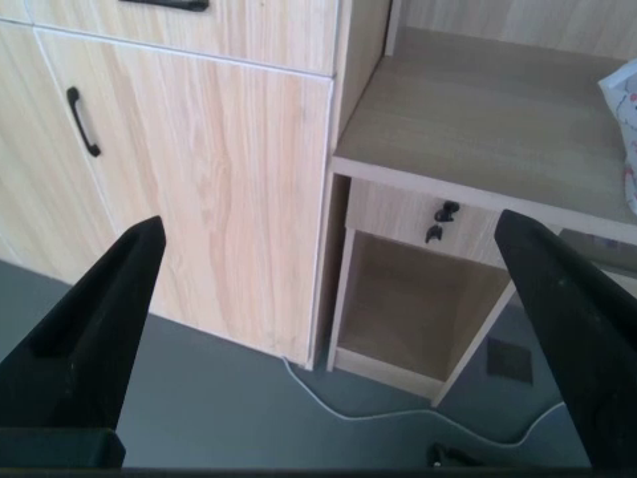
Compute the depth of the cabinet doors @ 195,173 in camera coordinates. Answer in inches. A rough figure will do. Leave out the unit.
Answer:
27
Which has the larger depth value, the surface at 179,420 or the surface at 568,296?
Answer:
surface at 179,420
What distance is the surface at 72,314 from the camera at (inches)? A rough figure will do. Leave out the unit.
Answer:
3
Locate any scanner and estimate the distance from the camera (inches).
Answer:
no scanner in this image
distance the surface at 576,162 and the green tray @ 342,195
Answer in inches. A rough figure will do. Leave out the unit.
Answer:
can't see any green tray
